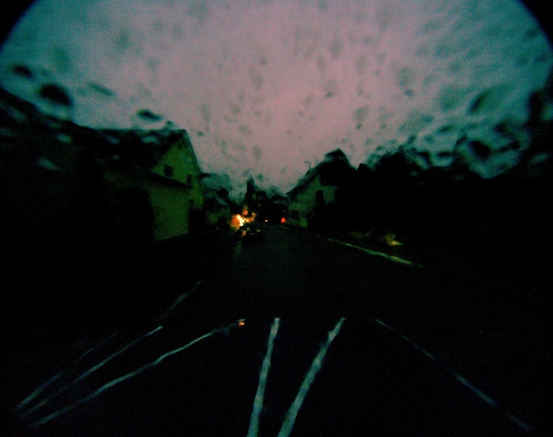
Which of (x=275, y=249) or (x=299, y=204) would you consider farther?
(x=299, y=204)

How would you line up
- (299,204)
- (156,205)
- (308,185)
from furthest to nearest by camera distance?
(299,204) > (308,185) > (156,205)

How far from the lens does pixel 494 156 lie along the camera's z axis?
5481mm

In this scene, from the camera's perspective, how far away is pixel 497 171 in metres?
5.49

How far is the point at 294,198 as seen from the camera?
1391 inches

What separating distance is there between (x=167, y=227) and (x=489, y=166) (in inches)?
522

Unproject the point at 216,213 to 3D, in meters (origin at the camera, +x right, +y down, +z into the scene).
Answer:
(-7.36, -0.90, 23.48)

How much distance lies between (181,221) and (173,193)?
80.4 inches

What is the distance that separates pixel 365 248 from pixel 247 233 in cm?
843

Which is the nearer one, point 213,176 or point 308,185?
point 308,185

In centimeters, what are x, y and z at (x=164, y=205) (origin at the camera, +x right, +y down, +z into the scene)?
(-597, -80, 1023)

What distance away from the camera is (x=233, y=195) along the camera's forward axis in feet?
140

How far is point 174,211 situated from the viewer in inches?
451

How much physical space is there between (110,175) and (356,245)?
1176 centimetres

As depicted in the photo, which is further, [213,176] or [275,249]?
[213,176]

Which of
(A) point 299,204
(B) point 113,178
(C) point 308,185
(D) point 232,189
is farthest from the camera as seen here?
(D) point 232,189

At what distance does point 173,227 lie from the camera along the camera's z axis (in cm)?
1133

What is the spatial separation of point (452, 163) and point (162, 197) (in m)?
21.1

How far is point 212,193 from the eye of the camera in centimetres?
2502

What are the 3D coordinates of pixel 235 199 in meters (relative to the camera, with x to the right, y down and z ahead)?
(-9.34, -4.70, 42.61)

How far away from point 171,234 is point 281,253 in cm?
648

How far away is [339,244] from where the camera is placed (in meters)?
12.0
